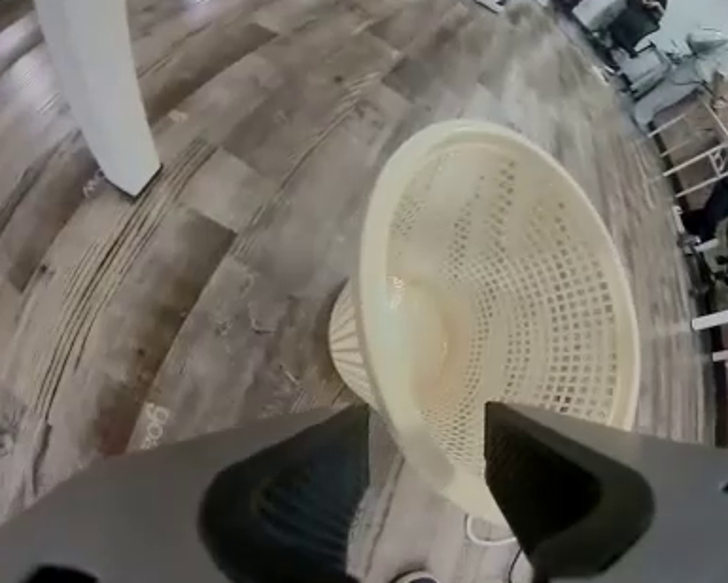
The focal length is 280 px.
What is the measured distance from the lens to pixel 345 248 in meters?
0.390

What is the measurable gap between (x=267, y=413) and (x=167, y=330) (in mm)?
142

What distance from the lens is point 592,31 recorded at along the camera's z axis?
2.166 meters

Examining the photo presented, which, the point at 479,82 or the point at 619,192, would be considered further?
the point at 619,192

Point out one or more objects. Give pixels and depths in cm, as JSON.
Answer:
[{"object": "wastebasket", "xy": [488, 300], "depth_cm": 27.8}]

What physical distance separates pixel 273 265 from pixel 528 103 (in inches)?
37.90

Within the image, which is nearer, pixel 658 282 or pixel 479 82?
pixel 479 82

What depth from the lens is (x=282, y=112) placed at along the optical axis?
0.400 meters

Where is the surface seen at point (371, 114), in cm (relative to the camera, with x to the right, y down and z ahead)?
(0.2, -31.6, 46.1)

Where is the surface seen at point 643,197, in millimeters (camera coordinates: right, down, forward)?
(1577, -529, 1083)

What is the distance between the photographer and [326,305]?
366 millimetres

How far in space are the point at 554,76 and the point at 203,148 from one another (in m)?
1.561

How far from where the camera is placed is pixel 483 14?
2.779 feet

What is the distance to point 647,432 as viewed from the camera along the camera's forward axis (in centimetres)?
58.6

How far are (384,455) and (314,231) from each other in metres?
0.305

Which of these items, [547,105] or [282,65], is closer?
[282,65]

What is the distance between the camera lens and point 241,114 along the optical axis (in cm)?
37.6

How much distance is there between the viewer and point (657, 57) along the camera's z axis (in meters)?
1.741
